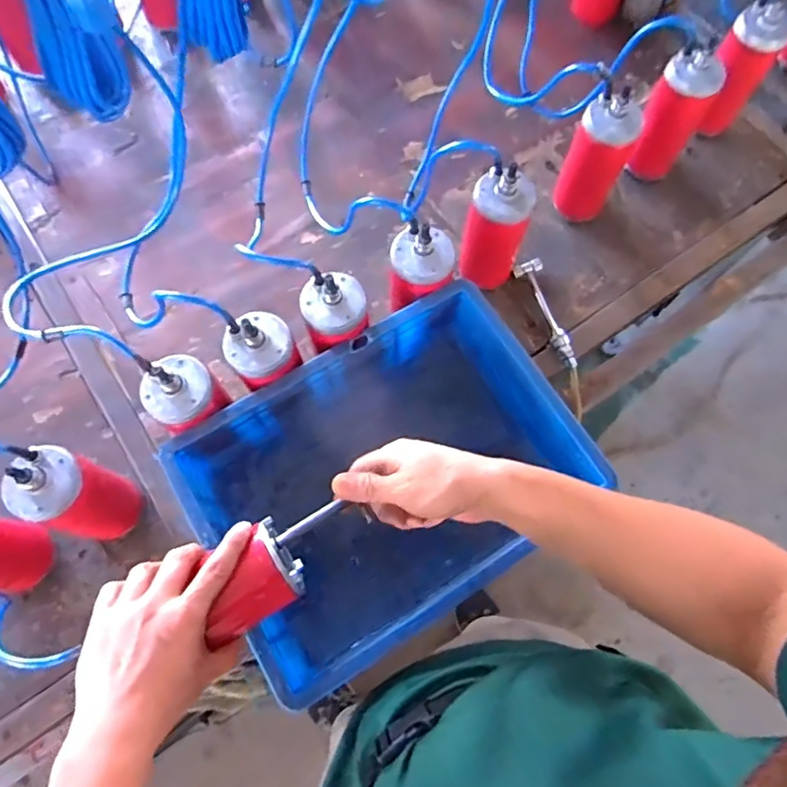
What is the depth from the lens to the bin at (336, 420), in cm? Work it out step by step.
Opposite edges: (251, 646), (583, 425)
Actual span parallel to the image plane ~ 45.6 cm
Span in the image = sqrt((583 - 251)**2 + (646 - 425)**2) = 399 px
Focal length ~ 560 px
Distance = focal length * actual span / span in the image = 560 * 45.6 / 399 = 64.0 cm
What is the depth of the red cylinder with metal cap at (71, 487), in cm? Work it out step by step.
Opposite edges: (4, 471), (142, 511)
Actual span parallel to the image plane ~ 16.4 cm
Span in the image = sqrt((142 - 4)**2 + (511 - 471)**2) = 144 px
Distance = focal length * actual span / span in the image = 560 * 16.4 / 144 = 63.8 cm
